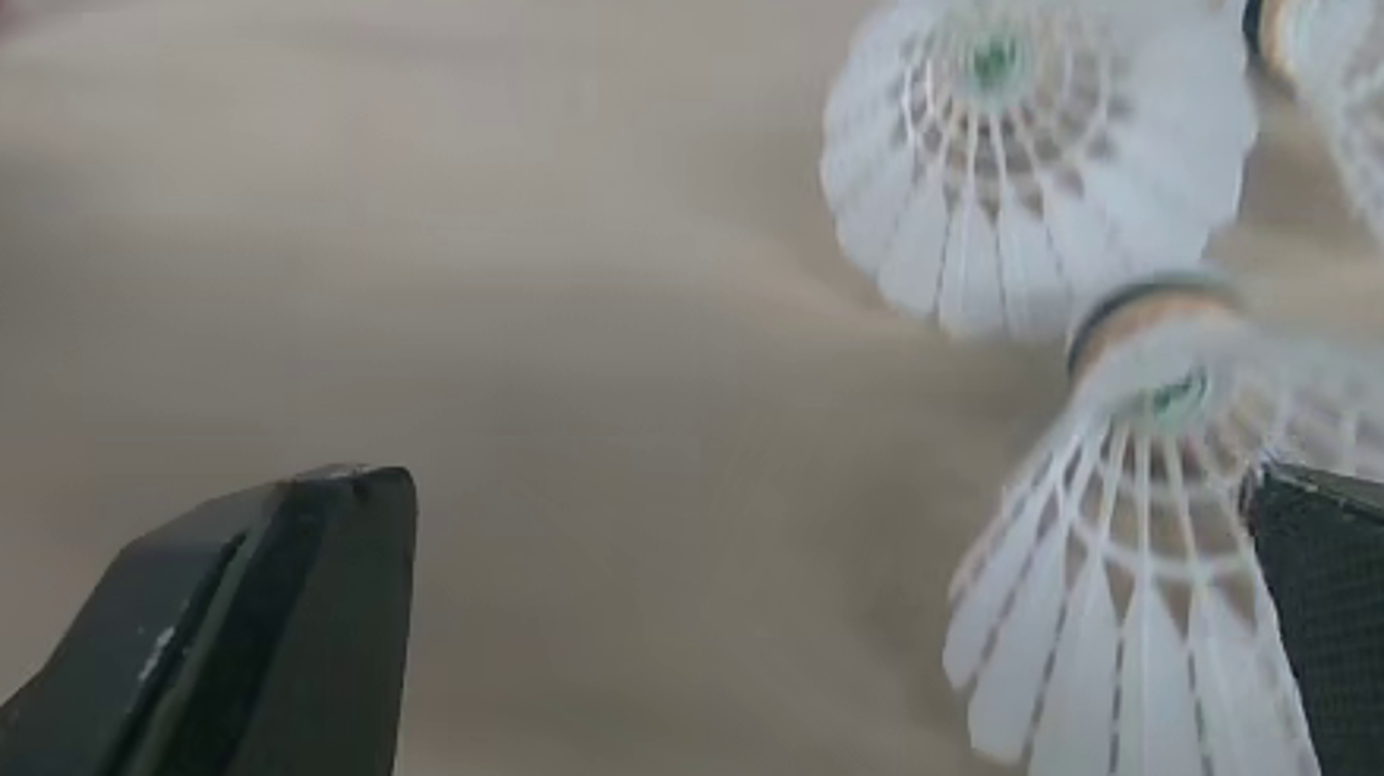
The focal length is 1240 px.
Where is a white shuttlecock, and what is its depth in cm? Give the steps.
Location: (1038, 115)
Edges: (839, 234), (1228, 26)
Size in the image = sqrt((1228 - 839)^2 + (234 - 26)^2) = 441 px
Real size: about 7.6 cm
Distance from the camera = focal length * real size / size in the image = 1240 * 7.6 / 441 = 21.4 cm
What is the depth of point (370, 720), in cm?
8.4
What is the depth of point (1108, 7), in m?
0.215
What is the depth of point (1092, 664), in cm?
14.5
